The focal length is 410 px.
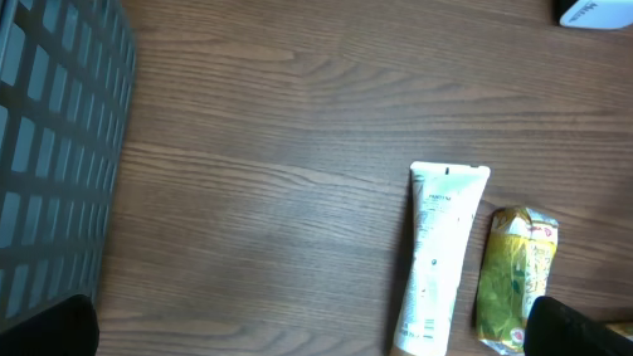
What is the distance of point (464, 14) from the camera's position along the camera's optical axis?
0.463 metres

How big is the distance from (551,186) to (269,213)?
0.309m

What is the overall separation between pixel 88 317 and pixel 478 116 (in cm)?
43.7

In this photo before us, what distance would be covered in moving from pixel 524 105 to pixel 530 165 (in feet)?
0.224

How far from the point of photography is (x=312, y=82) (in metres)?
0.429

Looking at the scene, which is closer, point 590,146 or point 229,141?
point 229,141

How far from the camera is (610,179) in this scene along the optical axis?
1.520 feet

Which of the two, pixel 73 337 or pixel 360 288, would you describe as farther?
pixel 360 288

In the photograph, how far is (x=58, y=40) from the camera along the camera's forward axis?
0.684ft

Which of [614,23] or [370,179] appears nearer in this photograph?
[370,179]

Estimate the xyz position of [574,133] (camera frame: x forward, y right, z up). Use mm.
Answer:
(464, 290, 50)

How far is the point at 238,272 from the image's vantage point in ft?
1.304

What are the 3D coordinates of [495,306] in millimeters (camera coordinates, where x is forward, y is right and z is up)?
(401, 174, -125)

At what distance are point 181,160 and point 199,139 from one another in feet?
0.090

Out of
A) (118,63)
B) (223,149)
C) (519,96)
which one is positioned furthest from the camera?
(519,96)

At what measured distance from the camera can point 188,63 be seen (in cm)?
41.4

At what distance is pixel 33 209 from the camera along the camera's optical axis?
207 millimetres

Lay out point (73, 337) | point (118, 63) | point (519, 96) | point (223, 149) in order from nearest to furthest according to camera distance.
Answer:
point (73, 337), point (118, 63), point (223, 149), point (519, 96)

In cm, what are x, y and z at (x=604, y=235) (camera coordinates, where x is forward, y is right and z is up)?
(45.4, 31.7, -6.4)

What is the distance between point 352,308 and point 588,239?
27.2 cm

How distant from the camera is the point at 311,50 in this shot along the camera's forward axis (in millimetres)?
433

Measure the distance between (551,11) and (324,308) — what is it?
1.395 ft

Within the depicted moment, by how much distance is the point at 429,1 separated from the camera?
45.9 centimetres
